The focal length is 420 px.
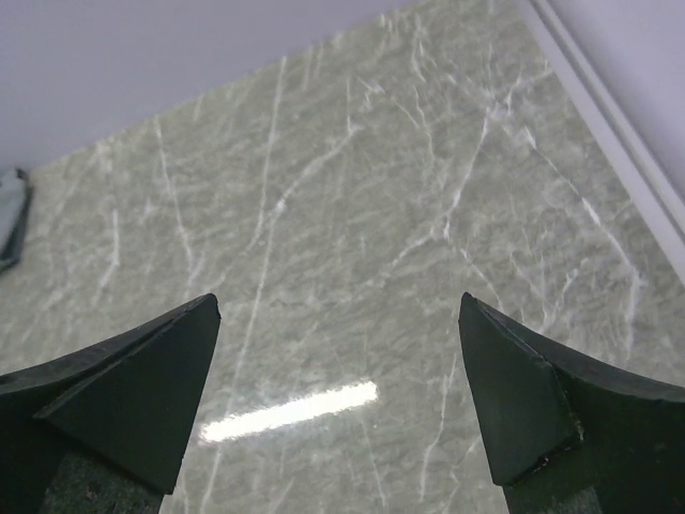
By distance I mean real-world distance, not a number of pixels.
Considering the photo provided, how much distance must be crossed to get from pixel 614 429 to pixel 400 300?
38.7cm

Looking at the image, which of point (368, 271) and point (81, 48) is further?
point (81, 48)

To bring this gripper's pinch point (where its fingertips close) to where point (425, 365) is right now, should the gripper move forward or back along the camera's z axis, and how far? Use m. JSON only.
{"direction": "forward", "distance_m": 0.264}

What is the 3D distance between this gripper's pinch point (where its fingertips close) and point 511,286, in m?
0.314

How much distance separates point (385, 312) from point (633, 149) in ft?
1.010

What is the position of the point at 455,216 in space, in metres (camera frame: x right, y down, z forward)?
(0.115, -0.042, 0.464)

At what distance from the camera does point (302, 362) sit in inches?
17.88

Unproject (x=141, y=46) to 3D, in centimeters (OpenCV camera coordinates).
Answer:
(-30.4, -30.3, 60.5)

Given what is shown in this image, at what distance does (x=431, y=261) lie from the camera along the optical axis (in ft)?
1.483

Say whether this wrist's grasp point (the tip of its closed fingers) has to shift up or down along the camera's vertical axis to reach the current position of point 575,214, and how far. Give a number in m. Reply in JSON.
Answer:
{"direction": "up", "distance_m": 0.059}

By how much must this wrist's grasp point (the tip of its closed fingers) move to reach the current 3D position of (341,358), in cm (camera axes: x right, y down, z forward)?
(-0.4, 9.0, 29.3)

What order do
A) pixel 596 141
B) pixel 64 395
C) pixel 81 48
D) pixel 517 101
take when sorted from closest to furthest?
pixel 64 395 → pixel 596 141 → pixel 517 101 → pixel 81 48

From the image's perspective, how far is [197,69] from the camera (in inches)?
25.73

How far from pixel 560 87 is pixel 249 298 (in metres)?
0.441

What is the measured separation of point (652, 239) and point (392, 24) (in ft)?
1.477

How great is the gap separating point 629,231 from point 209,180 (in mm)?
521

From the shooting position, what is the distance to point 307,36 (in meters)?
0.640

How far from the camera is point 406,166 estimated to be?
50.9cm

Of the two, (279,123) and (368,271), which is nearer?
(368,271)

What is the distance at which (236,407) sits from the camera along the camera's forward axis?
1.503 ft

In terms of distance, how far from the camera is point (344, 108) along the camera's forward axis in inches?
22.70

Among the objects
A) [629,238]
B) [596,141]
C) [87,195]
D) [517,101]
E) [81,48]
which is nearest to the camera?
[629,238]

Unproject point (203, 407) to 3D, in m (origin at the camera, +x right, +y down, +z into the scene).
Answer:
(-0.165, 0.171, 0.470)

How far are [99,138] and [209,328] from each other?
29.40 inches

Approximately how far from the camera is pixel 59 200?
2.292ft

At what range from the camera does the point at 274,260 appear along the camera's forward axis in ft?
1.693

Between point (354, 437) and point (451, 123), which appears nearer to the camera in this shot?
point (354, 437)
